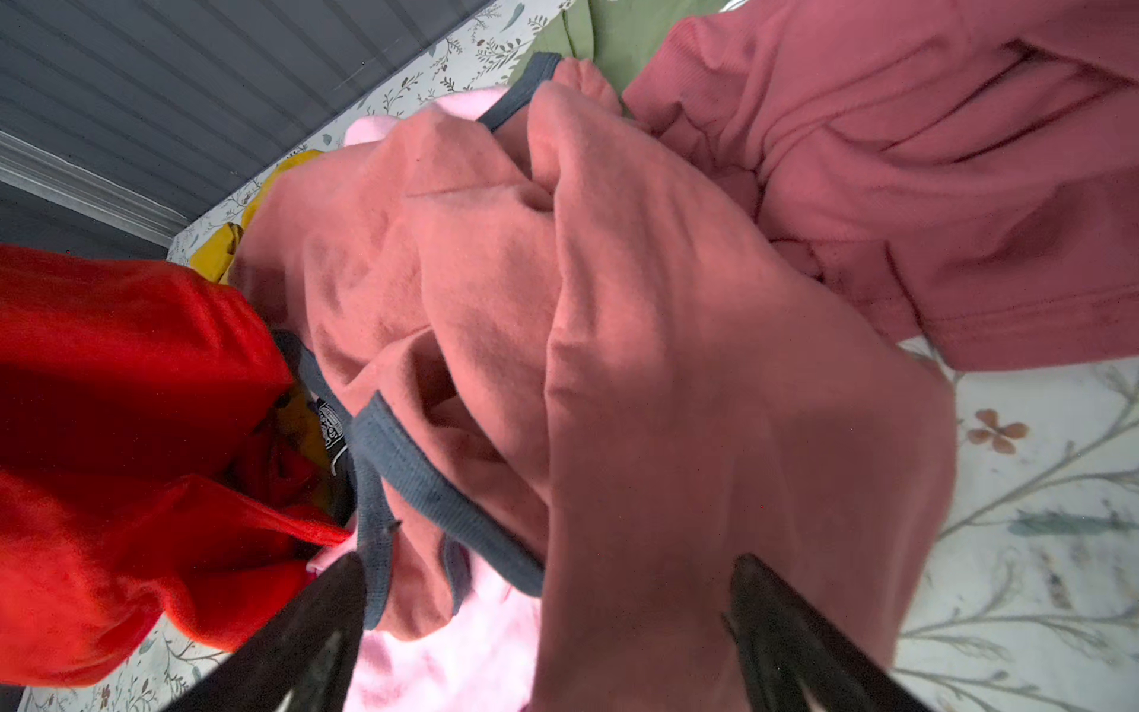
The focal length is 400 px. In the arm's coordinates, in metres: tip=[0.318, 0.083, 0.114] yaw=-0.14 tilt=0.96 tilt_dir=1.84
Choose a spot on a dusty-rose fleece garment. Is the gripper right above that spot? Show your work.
Dusty-rose fleece garment: at (642, 389)
Spot straight below the gripper: (547, 574)
Gap right in the image ≈ 0.021 m
Gap up in the image ≈ 0.044 m
Image right, in the arm's axes = (cos(yaw), sin(yaw)) = (cos(-0.14), sin(-0.14)) = (0.990, -0.140)
Image up, in the arm's axes = (-sin(yaw), cos(yaw)) = (0.140, 0.990)
Move = gap right · image right + gap up · image up = 0.021 · (0.990, -0.140) + 0.044 · (0.140, 0.990) = (0.027, 0.041) m
Goal = tip + move = (0.318, 0.083) + (0.027, 0.041) = (0.345, 0.124) m
Distance to move = √(0.027² + 0.041²) = 0.049 m
Lined up (within 0.02 m)? 0.049 ≥ 0.02, so no
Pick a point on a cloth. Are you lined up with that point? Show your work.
Cloth: at (144, 374)
Spot straight below the gripper: (547, 574)
Gap right in the image ≈ -0.200 m
Gap up in the image ≈ 0.072 m
Image right, in the arm's axes = (cos(yaw), sin(yaw)) = (cos(-0.14), sin(-0.14)) = (0.990, -0.140)
Image up, in the arm's axes = (-sin(yaw), cos(yaw)) = (0.140, 0.990)
Move = gap right · image right + gap up · image up = -0.200 · (0.990, -0.140) + 0.072 · (0.140, 0.990) = (-0.188, 0.099) m
Goal = tip + move = (0.318, 0.083) + (-0.188, 0.099) = (0.130, 0.182) m
Distance to move = √((-0.188)² + 0.099²) = 0.212 m
Lined up (within 0.02 m)? 0.212 ≥ 0.02, so no
